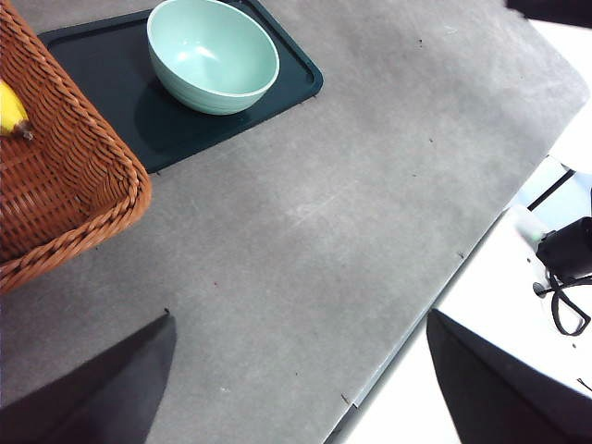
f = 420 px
**The gripper should line up with the basket @ [75, 187]; which way should it move sideways?
[A] right
[B] left**
B

**In this wrist photo, which way must the yellow banana @ [15, 124] be shifted sideways to sit at the horizontal centre?
[A] right
[B] left**
A

**With this view, which vertical direction should the gripper go to line up with the yellow banana @ [15, 124]?
[A] down
[B] up**
B

